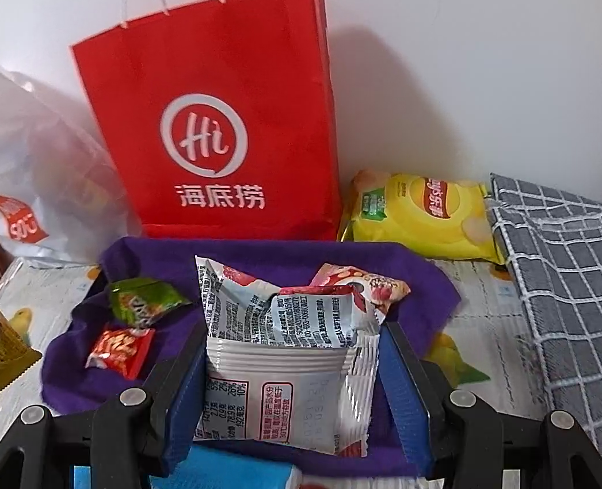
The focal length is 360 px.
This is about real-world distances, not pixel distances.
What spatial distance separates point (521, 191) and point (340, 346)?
0.395 meters

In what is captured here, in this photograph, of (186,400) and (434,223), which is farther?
(434,223)

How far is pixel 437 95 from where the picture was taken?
14.41 inches

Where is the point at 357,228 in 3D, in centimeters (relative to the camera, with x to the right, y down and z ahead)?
(5.8, -1.7, 36.1)

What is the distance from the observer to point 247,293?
0.366ft

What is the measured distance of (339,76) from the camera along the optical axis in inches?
14.41

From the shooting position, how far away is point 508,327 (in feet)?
0.974

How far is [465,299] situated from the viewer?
32.5 cm

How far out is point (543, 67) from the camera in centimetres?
31.5

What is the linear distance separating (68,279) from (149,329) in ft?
0.609

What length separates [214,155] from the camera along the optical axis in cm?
30.7

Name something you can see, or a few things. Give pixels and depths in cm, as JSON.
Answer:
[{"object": "red paper bag", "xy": [222, 118], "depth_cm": 28.1}, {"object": "yellow chip bag", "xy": [423, 216], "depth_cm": 36.2}, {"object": "green packet", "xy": [144, 300], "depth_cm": 31.2}, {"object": "red packet", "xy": [121, 348], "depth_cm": 29.3}, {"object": "checked grey cloth", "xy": [596, 308], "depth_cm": 26.7}]

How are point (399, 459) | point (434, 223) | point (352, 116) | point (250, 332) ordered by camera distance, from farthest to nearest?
1. point (352, 116)
2. point (434, 223)
3. point (399, 459)
4. point (250, 332)

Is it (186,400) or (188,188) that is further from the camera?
(188,188)

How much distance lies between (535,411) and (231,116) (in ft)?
1.189

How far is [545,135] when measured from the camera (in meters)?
0.372

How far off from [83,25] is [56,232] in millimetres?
267

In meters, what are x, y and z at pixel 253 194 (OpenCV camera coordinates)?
(-0.045, -0.047, 0.329)
